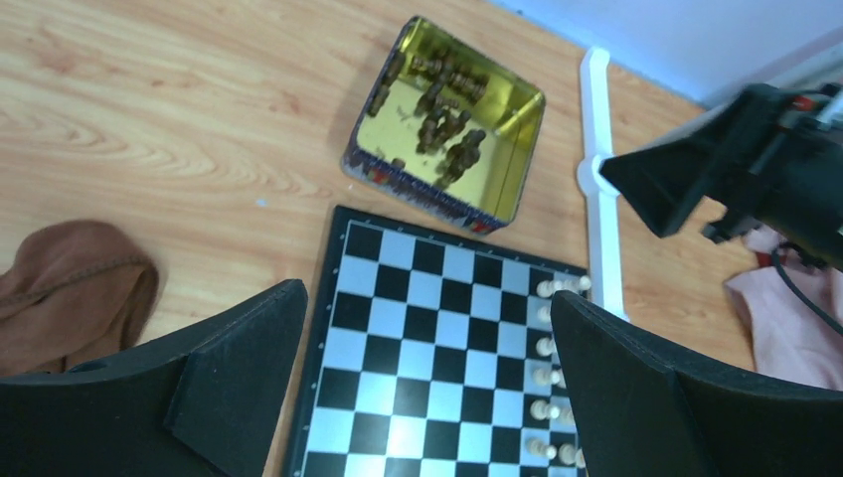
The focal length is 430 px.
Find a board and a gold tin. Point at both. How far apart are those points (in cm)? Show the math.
Board: at (420, 392), depth ≈ 37.0 cm
Gold tin: at (460, 181), depth ≈ 46.0 cm
Offset across the image ≈ 19.9 cm
Depth offset = 46.0 - 37.0 = 9.0 cm
Distance = √(offset across the image² + depth offset²) = √(19.9² + 9.0²) = 21.8 cm
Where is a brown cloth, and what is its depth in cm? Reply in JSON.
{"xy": [80, 278], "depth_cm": 27.5}
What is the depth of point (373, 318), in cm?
37.1
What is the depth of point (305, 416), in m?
0.330
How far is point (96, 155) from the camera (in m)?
0.336
